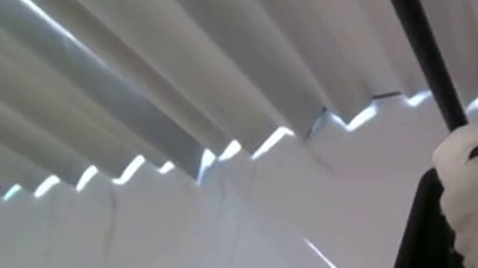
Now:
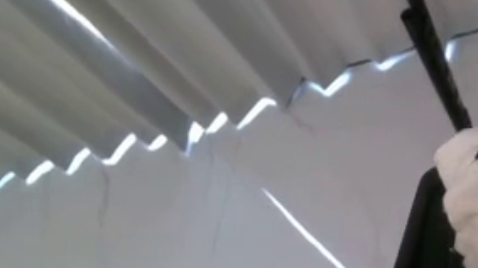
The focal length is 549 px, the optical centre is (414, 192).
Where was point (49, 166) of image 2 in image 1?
[56, 181]
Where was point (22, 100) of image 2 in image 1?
[25, 119]
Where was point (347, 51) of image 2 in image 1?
[372, 82]
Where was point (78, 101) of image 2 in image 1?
[83, 122]
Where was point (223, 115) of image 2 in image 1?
[236, 143]
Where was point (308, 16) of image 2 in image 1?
[331, 47]
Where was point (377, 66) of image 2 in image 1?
[406, 101]
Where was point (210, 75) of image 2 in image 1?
[223, 103]
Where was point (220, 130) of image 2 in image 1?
[233, 159]
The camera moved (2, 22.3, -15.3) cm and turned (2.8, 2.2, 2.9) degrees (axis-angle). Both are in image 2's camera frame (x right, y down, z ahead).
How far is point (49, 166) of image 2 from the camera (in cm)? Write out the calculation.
Match in image 1: (56, 181)
Lens distortion: too large to triangulate
Estimated depth ≈ 208.6 cm
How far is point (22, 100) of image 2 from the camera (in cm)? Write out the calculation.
Match in image 1: (25, 119)
Lens distortion: too large to triangulate
Estimated depth ≈ 178.5 cm
